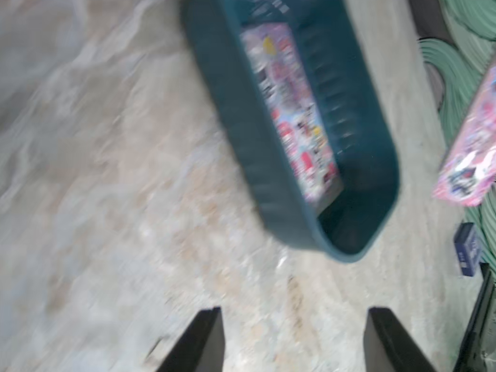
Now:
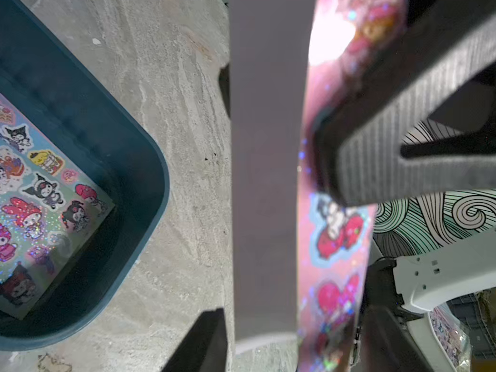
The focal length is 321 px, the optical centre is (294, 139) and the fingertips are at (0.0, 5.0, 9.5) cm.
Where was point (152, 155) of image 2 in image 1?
[391, 156]
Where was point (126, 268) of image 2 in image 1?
[374, 234]
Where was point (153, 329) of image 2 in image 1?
[345, 306]
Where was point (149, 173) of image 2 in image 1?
[383, 170]
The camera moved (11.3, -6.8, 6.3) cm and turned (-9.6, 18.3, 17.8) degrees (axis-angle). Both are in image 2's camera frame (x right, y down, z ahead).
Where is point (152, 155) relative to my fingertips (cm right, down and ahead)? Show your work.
Same point in image 1: (391, 156)
Lens distortion: small
With the camera's turn undone = (391, 156) rotated by (9.6, -18.3, -17.8) degrees = (280, 89)
Parallax in x = 280 - 152 = 128 px
Pixels from centre = 280 - 294 = -14 px
Depth = (focal length * move right - pixels from centre * move ahead) / parallax = (321 * 11.3 - (-14) * 6.3) / 128 = (3627.3 - (-88.2)) / 128 = 3715.5 / 128 = 29.0 cm
Right of the camera = (x - centre x) * depth / focal length = (152 - 294) * 29.0 / 321 = -12.8 cm
Down from the camera = (y - centre y) * depth / focal length = (155 - 139) * 29.0 / 321 = 1.4 cm
Offset = (right, down, depth) - fingertips = (-12.8, 1.4, 29.0) - (0.0, 5.0, 9.5) = (-12.8, -3.6, 19.5) cm
Between the fingers? no
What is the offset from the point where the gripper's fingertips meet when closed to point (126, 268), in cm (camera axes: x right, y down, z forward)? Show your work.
Same point in image 1: (374, 234)
Lens distortion: small
With the camera's turn undone = (374, 234) rotated by (9.6, -18.3, -17.8) degrees = (286, 164)
Parallax in x = 286 - 126 = 160 px
Pixels from centre = 286 - 294 = -8 px
Depth = (focal length * move right - pixels from centre * move ahead) / parallax = (321 * 11.3 - (-8) * 6.3) / 160 = (3627.3 - (-50.4)) / 160 = 3677.7 / 160 = 23.0 cm
Right of the camera: about -12.1 cm
Down from the camera: about 8.6 cm
Offset = (right, down, depth) - fingertips = (-12.1, 8.6, 23.0) - (0.0, 5.0, 9.5) = (-12.1, 3.6, 13.5) cm
Between the fingers? no
